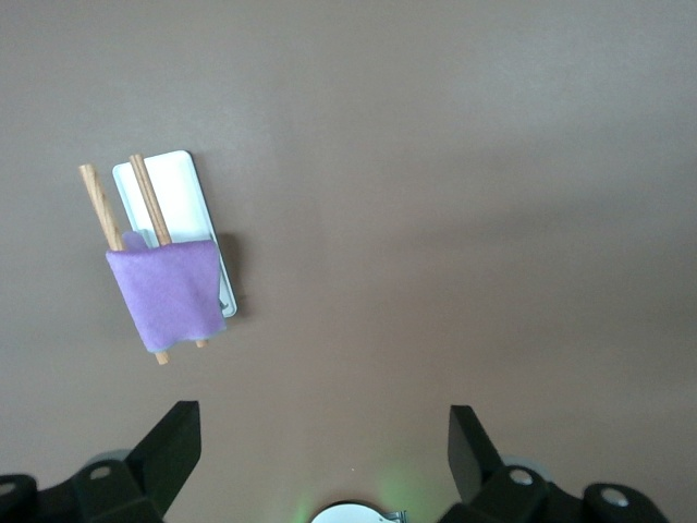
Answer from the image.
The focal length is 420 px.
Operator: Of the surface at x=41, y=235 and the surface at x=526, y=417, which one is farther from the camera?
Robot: It would be the surface at x=526, y=417.
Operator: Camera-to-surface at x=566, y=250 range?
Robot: 606 millimeters.
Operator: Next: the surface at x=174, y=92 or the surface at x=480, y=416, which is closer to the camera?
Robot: Closer: the surface at x=174, y=92
